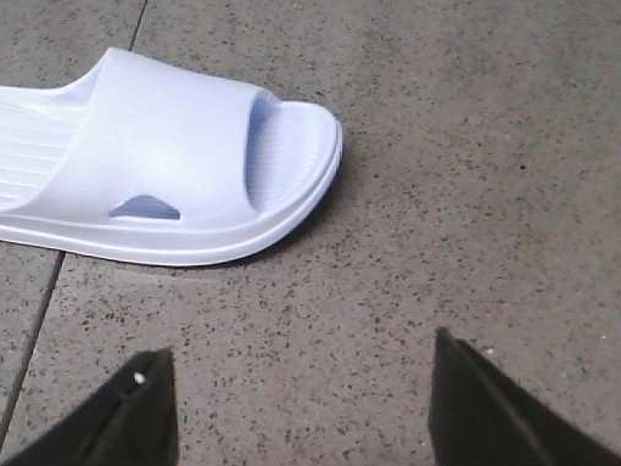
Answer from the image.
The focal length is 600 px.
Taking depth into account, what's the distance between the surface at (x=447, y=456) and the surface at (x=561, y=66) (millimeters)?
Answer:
352 millimeters
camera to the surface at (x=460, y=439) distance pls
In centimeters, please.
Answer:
10.0 centimeters
